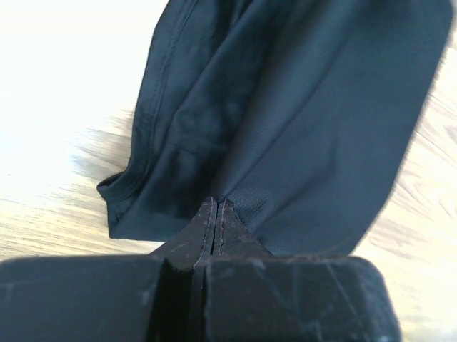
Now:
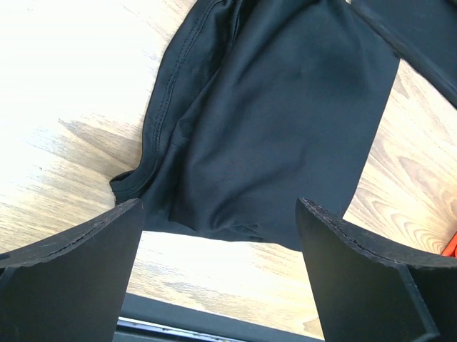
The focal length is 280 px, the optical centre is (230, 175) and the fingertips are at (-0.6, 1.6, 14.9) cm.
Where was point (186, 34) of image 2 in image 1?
[179, 7]
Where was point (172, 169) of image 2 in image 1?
[168, 172]
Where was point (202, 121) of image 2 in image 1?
[204, 112]
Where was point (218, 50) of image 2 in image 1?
[221, 24]
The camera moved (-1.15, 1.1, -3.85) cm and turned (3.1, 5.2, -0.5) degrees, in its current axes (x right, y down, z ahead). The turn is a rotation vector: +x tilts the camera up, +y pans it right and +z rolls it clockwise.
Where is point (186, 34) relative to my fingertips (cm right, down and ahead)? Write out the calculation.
In image 1: (179, 7)
Lens distortion: small
Corrected for the turn = (179, 7) rotated by (-3.1, -5.2, 0.5) degrees = (156, 23)
Disparity in x = 156 - 186 = -30 px
Pixels from centre = 156 - 230 = -74 px
Depth = (focal length * move right - pixels from centre * move ahead) / disparity = (280 * (-1.15) - (-74) * (-3.85)) / (-30) = (-322 - 284.9) / (-30) = -606.9 / (-30) = 20.2 cm
Right of the camera = (x - centre x) * depth / focal length = (186 - 230) * 20.2 / 280 = -3.2 cm
Down from the camera = (y - centre y) * depth / focal length = (34 - 175) * 20.2 / 280 = -10.2 cm
Offset = (right, down, depth) - fingertips = (-3.2, -10.2, 20.2) - (-0.6, 1.6, 14.9) = (-2.6, -11.8, 5.3) cm
Between the fingers? no
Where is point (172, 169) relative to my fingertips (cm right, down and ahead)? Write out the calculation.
In image 1: (168, 172)
Lens distortion: small
Corrected for the turn = (168, 172) rotated by (-3.1, -5.2, 0.5) degrees = (141, 187)
Disparity in x = 141 - 172 = -31 px
Pixels from centre = 141 - 230 = -89 px
Depth = (focal length * move right - pixels from centre * move ahead) / disparity = (280 * (-1.15) - (-89) * (-3.85)) / (-31) = (-322 - 342.65) / (-31) = -664.65 / (-31) = 21.4 cm
Right of the camera = (x - centre x) * depth / focal length = (172 - 230) * 21.4 / 280 = -4.4 cm
Down from the camera = (y - centre y) * depth / focal length = (169 - 175) * 21.4 / 280 = -0.5 cm
Offset = (right, down, depth) - fingertips = (-4.4, -0.5, 21.4) - (-0.6, 1.6, 14.9) = (-3.8, -2.1, 6.5) cm
Between the fingers? no
